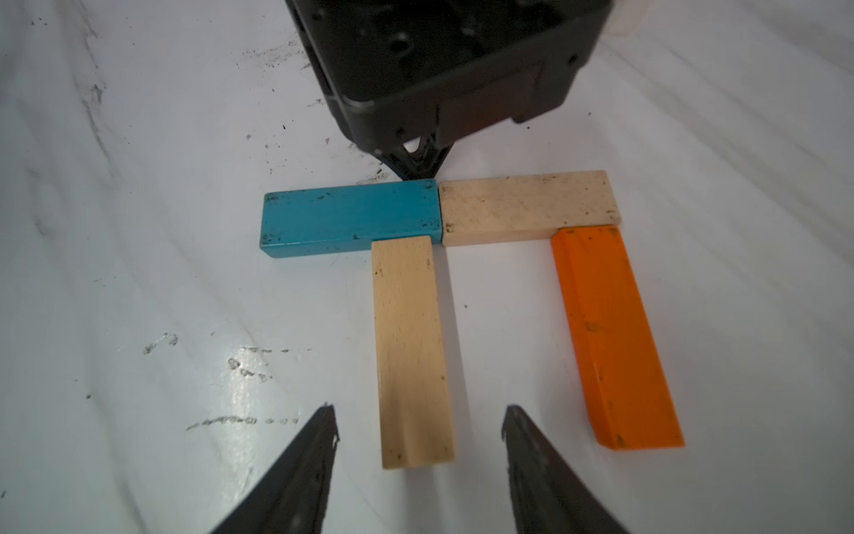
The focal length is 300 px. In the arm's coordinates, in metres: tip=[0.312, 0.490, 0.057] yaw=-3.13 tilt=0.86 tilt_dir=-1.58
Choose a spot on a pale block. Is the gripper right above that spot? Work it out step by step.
Pale block: pixel (412, 351)
Where the gripper would land: (417, 419)
Offset right in the picture ≈ -0.002 m
Offset up in the picture ≈ 0.024 m
Picture right, in the arm's axes = (cos(yaw), sin(yaw)) = (cos(-3.13), sin(-3.13)) = (-1.000, -0.012)
Picture up, in the arm's axes = (-sin(yaw), cos(yaw)) = (0.012, -1.000)
Move = offset right × picture right + offset up × picture up = -0.002 × (-1.000, -0.012) + 0.024 × (0.012, -1.000) = (0.002, -0.024) m
Target = tip + move = (0.312, 0.490) + (0.002, -0.024) = (0.314, 0.466) m
Length of the move = √(0.002² + (-0.024)²) = 0.024 m
Lined up (within 0.02 m)? 0.024 ≥ 0.02, so no
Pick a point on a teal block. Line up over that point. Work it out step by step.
Teal block: pixel (348, 217)
Where the gripper would land: (417, 419)
Offset right in the picture ≈ -0.035 m
Offset up in the picture ≈ 0.083 m
Picture right, in the arm's axes = (cos(yaw), sin(yaw)) = (cos(-3.13), sin(-3.13)) = (-1.000, -0.012)
Picture up, in the arm's axes = (-sin(yaw), cos(yaw)) = (0.012, -1.000)
Move = offset right × picture right + offset up × picture up = -0.035 × (-1.000, -0.012) + 0.083 × (0.012, -1.000) = (0.036, -0.083) m
Target = tip + move = (0.312, 0.490) + (0.036, -0.083) = (0.348, 0.407) m
Length of the move = √(0.036² + (-0.083)²) = 0.090 m
Lined up to begin with (within 0.02 m)? 0.090 ≥ 0.02, so no
